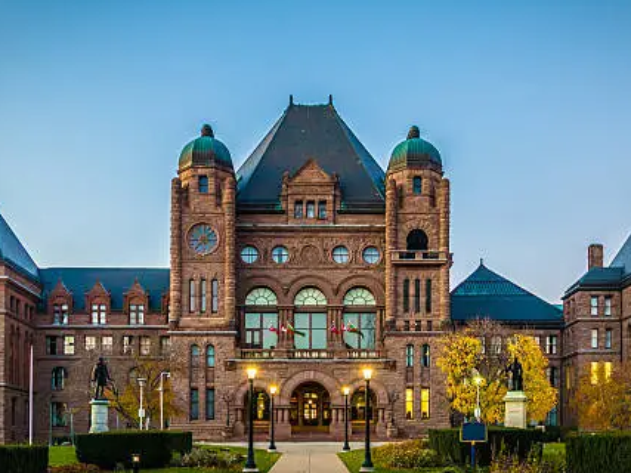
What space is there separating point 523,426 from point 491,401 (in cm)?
3090

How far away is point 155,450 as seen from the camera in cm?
4790

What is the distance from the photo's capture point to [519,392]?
49281 millimetres

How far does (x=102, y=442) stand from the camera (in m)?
45.0

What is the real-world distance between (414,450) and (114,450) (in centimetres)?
1303

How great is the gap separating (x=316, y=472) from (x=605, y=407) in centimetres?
3675

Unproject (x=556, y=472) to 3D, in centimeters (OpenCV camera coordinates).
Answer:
(687, 672, 3260)

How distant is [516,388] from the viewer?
164ft

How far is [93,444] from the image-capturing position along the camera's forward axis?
44.8 meters

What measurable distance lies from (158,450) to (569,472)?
21.8 meters

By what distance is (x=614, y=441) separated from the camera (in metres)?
28.6

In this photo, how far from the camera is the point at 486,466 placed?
132ft

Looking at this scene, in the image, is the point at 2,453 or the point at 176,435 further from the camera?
the point at 176,435

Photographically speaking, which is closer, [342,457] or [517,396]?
[517,396]

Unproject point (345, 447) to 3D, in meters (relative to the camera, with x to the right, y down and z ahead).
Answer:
(1.74, 12.40, 67.62)

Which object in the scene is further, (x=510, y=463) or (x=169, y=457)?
(x=169, y=457)

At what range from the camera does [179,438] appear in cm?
5227

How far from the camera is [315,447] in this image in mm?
72532

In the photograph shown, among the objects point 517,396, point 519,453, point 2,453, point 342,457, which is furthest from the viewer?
point 342,457

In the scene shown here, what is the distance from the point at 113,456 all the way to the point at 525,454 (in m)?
16.1

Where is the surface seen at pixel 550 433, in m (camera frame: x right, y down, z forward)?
(15.76, 13.23, 76.72)

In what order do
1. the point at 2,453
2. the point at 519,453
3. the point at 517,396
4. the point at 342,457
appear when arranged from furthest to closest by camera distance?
the point at 342,457 → the point at 517,396 → the point at 519,453 → the point at 2,453

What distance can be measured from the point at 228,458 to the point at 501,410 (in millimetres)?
31707
